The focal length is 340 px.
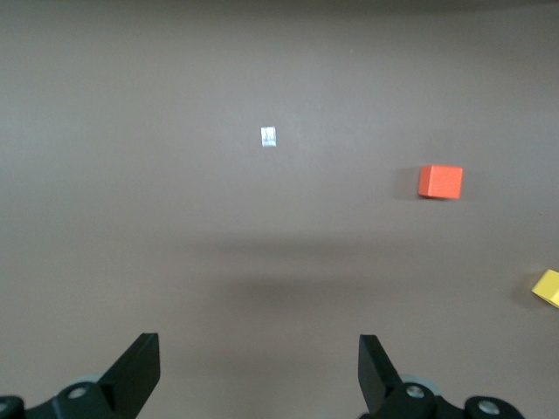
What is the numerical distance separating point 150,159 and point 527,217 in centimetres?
66.0

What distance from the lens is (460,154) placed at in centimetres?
56.9

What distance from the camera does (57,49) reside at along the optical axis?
1.906 ft

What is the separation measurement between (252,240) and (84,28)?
0.466 meters

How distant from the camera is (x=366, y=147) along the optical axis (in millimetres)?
575

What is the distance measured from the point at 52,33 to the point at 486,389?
0.994 m

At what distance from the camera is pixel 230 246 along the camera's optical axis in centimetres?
60.3

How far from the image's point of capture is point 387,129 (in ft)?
1.873

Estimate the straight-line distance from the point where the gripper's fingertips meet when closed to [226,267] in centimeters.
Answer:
45.3

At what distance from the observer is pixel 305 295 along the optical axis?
1.987 ft

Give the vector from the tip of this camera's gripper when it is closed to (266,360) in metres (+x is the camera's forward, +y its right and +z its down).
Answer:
(0.457, -0.018, 0.210)

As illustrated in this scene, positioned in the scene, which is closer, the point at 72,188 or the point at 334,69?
the point at 334,69

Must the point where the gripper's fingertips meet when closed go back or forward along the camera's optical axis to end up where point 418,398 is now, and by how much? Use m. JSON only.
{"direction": "back", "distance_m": 0.064}

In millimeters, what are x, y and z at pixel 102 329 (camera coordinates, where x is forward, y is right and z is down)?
(629, -336, 218)

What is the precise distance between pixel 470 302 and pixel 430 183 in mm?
236

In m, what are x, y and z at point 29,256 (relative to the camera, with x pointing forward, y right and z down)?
(0.621, -0.468, 0.079)

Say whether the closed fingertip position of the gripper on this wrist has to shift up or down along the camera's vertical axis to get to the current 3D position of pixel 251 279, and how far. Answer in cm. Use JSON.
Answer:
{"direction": "down", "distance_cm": 5.7}

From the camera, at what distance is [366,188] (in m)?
0.582

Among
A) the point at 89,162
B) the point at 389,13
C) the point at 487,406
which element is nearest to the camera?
the point at 487,406

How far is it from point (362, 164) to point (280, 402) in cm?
46.2

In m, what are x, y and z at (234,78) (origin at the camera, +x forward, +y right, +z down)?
(0.573, -0.081, -0.230)

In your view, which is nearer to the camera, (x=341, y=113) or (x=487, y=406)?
(x=487, y=406)

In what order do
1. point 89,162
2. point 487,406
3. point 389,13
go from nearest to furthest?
point 487,406 < point 389,13 < point 89,162

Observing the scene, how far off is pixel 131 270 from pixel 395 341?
19.52 inches

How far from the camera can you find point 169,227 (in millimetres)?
604

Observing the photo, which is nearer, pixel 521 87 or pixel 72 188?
pixel 521 87

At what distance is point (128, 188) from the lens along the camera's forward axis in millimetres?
600
